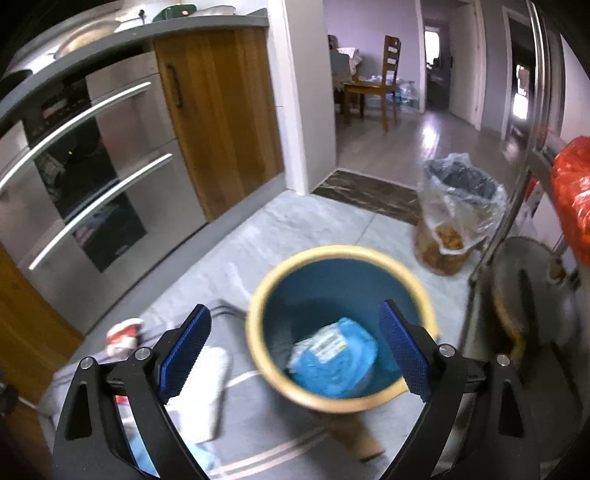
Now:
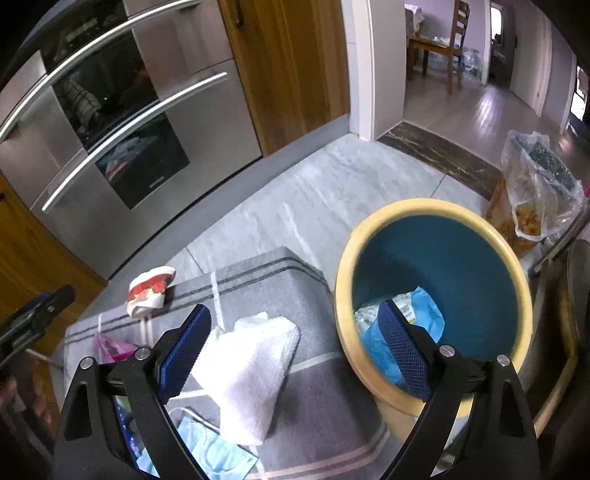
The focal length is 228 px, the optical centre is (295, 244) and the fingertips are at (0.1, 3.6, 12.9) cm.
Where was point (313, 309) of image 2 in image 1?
[241, 341]
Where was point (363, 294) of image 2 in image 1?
[285, 330]
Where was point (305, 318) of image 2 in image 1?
[236, 347]
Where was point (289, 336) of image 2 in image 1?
[222, 359]
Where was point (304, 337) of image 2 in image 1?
[235, 360]
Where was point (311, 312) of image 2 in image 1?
[240, 343]
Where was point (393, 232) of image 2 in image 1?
[297, 278]
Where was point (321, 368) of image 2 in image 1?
[251, 381]
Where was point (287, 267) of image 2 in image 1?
[220, 313]
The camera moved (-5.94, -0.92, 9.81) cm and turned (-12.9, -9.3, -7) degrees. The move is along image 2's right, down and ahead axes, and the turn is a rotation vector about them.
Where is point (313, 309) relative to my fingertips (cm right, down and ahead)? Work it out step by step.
In image 1: (241, 341)
Lens distortion: too large to triangulate
Depth by eye ≈ 24.6 cm
Right of the camera ≈ 2.1 cm
Down from the camera ≈ 7.3 cm
Offset = (right, down, depth) - fingertips = (2.1, 7.3, 24.6) - (0.1, 3.6, 12.9) = (2.0, 3.7, 11.7) cm
Is that point where the fingertips would close? no
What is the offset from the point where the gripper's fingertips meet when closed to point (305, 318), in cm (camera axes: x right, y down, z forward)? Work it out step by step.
In image 1: (236, 347)
Lens distortion: too large to triangulate
Depth by eye ≈ 23.7 cm
Right of the camera ≈ 1.1 cm
Down from the camera ≈ 8.0 cm
Offset = (right, down, depth) - fingertips = (1.1, 8.0, 23.7) - (0.1, 3.6, 12.9) = (1.0, 4.4, 10.8) cm
Is that point where the fingertips would close? no
